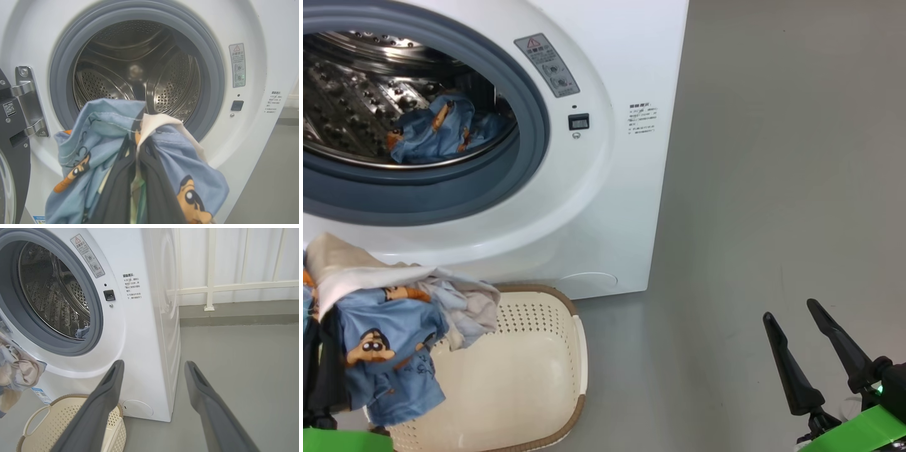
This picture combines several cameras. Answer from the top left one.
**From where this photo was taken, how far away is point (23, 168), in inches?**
9.6 in

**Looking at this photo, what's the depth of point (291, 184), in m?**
0.709 m

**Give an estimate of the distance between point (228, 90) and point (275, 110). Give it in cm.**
10.7 cm

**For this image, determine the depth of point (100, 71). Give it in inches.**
22.9 in

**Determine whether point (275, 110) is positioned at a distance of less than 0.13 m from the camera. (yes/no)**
No

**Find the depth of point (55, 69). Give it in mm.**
244 mm

